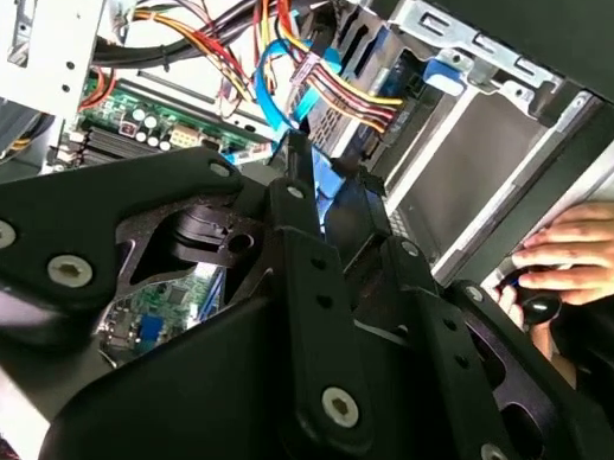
- How far does the spot at pixel (247, 261) lie from the point of view of this shot in centimetres? Return JSON.
- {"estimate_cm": 11.5}
- I need to know if the spot at pixel (204, 165) is closer than 20 cm to the camera. Return JSON.
- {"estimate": true}
- What distance is there between the spot at pixel (204, 165) and the spot at pixel (247, 261) in centimetres? Return JSON.
- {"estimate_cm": 2.6}
- How much distance lies between the spot at pixel (139, 296) and the spot at pixel (226, 216), point to point in centimetres? Return JSON.
- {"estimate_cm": 38.3}
